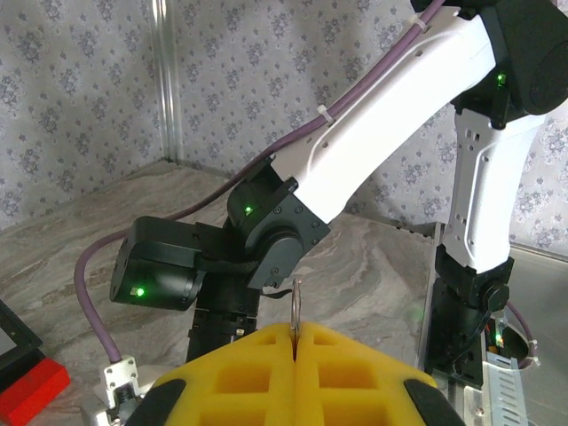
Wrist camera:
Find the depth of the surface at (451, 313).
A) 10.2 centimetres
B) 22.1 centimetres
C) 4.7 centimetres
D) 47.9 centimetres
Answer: D
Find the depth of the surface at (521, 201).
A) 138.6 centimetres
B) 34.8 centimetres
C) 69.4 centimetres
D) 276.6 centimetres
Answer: C
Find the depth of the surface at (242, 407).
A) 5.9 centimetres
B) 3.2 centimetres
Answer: A
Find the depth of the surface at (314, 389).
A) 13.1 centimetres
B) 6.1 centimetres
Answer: B
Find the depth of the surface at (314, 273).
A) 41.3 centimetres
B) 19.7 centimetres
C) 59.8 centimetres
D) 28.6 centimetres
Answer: C
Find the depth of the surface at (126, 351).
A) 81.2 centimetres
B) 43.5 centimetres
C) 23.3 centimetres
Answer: B
